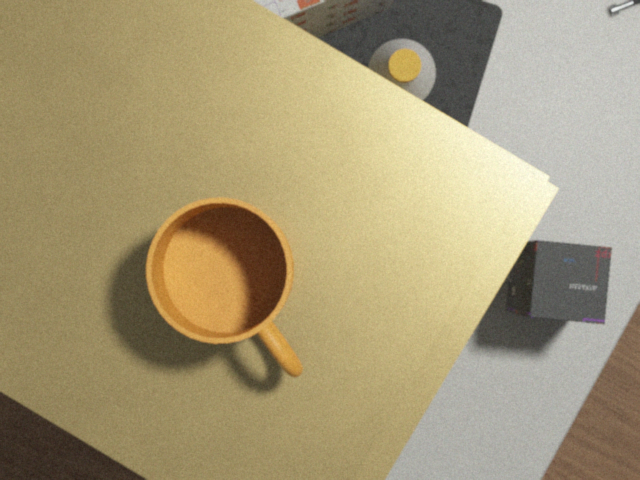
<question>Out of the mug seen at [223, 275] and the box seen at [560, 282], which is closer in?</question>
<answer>The mug.</answer>
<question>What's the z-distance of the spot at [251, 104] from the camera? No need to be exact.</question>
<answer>Around 103 centimeters.</answer>
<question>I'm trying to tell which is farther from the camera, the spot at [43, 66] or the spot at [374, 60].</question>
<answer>The spot at [374, 60].</answer>
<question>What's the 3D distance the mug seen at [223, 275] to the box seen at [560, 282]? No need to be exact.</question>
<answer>Around 55 centimeters.</answer>
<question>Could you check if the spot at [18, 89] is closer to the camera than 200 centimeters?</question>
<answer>Yes.</answer>
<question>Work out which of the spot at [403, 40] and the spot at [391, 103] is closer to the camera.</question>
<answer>The spot at [391, 103].</answer>
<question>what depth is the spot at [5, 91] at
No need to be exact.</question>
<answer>Around 103 centimeters.</answer>
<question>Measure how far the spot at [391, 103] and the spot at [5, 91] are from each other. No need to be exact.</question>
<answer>Around 25 centimeters.</answer>
